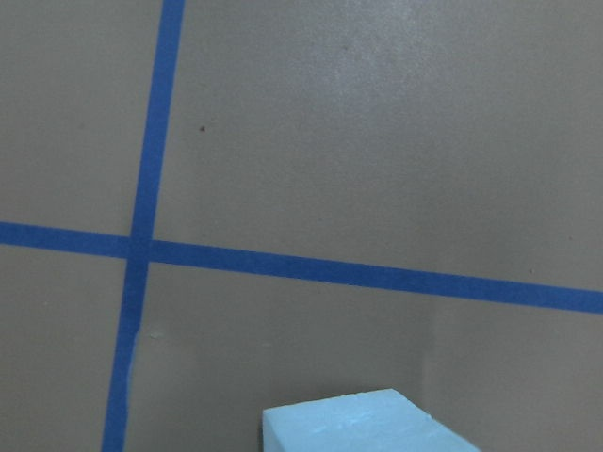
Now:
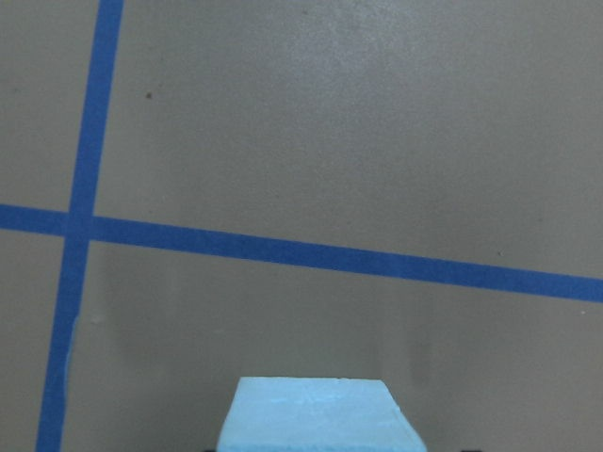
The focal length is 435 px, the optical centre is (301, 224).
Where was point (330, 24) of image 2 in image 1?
[368, 59]
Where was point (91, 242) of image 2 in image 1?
[151, 264]
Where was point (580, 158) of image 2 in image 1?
out of view
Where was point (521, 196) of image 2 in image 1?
[552, 217]
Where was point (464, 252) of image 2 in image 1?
[498, 271]
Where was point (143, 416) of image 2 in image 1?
[199, 424]
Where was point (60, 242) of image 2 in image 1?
[123, 264]
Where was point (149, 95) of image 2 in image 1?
[202, 128]
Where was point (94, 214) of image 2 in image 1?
[153, 238]
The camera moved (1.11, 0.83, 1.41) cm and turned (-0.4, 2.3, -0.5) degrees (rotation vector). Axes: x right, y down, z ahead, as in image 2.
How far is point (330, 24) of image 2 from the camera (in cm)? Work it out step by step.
Same point in image 1: (368, 59)
Lens distortion: small
Corrected for the turn = (368, 59) rotated by (0.4, -2.3, 0.5) degrees = (352, 57)
Parallax in y = 57 - 24 = 33 px
Pixels from centre = 57 - 224 = -167 px
Depth = (focal length * move down - pixels from centre * move ahead) / parallax = (435 * 0.83 - (-167) * 1.41) / 33 = (361.05 - (-235.47)) / 33 = 596.52 / 33 = 18.1 cm
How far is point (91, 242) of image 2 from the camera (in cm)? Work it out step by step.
Same point in image 1: (151, 264)
Lens distortion: small
Corrected for the turn = (151, 264) rotated by (0.4, -2.3, 0.5) degrees = (131, 260)
Parallax in x = 131 - 91 = 40 px
Pixels from centre = 131 - 301 = -170 px
Depth = (focal length * move right - pixels from centre * move ahead) / parallax = (435 * 1.11 - (-170) * 1.41) / 40 = (482.85 - (-239.7)) / 40 = 722.55 / 40 = 18.1 cm
